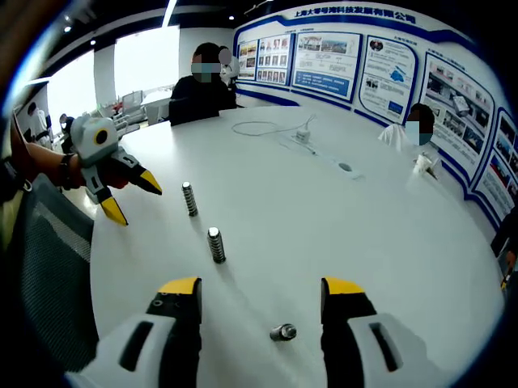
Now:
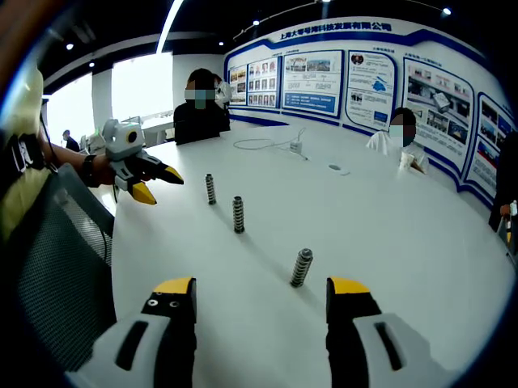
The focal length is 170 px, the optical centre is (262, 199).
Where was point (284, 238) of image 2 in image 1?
[272, 276]
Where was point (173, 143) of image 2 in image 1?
[168, 123]
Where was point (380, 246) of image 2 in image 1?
[382, 288]
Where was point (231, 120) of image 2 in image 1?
[238, 95]
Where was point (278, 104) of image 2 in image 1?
[288, 82]
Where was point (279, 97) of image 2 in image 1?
[290, 75]
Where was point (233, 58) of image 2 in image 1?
[244, 33]
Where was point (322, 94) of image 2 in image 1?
[335, 77]
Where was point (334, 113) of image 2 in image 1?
[347, 97]
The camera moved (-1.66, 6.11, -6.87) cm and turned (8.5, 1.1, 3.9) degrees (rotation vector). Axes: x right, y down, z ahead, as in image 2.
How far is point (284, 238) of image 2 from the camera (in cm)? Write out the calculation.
Match in image 1: (272, 276)
Lens distortion: too large to triangulate
Depth ≈ 24.5 cm
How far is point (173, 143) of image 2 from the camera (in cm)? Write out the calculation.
Match in image 1: (168, 123)
Lens distortion: too large to triangulate
Depth ≈ 73.0 cm
